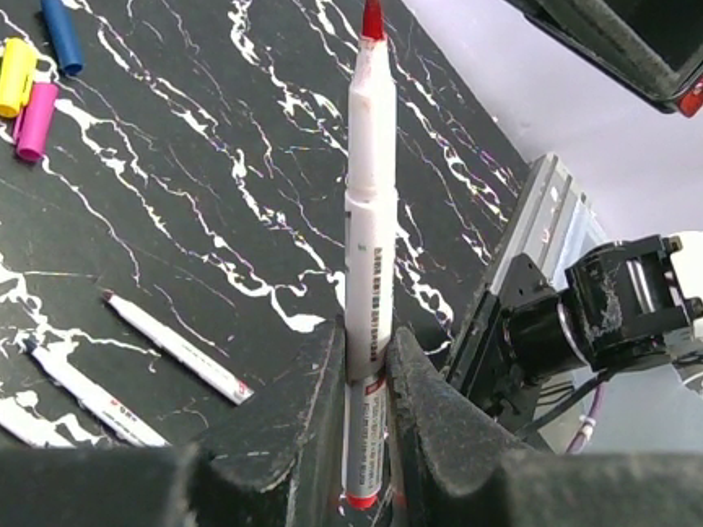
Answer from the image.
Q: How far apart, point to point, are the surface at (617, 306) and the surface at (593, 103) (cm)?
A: 32.6 cm
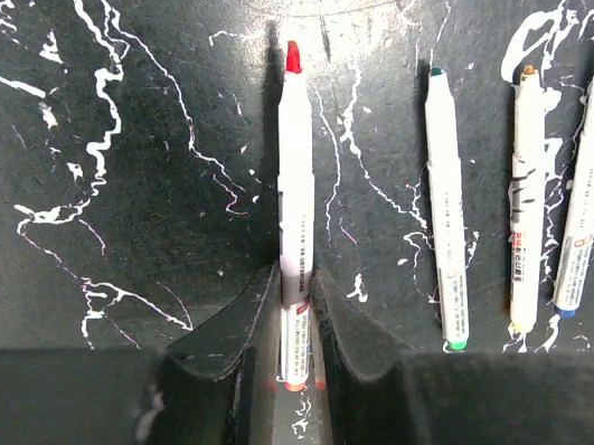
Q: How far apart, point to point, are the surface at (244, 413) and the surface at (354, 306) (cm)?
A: 4.4 cm
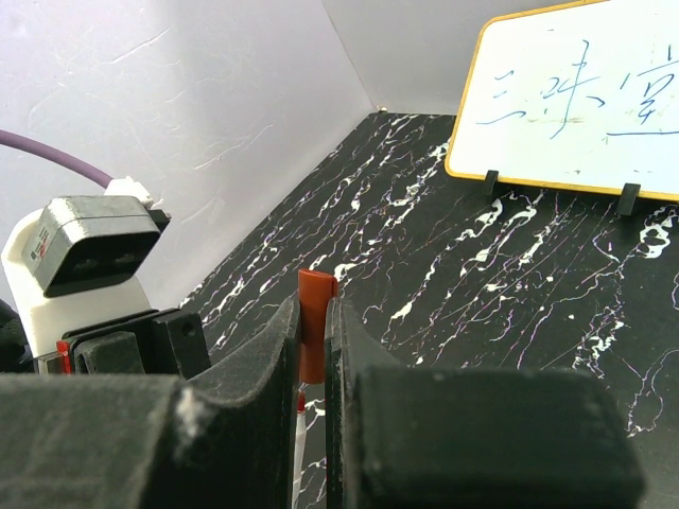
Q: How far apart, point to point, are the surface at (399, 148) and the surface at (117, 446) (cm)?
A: 71.8 cm
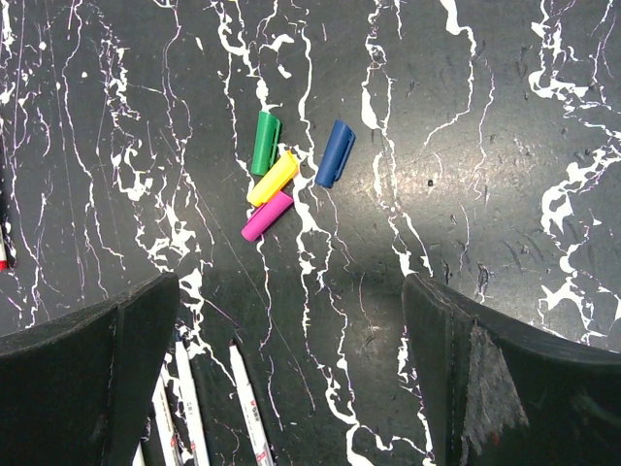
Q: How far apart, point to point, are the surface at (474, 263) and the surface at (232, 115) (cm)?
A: 18.9 cm
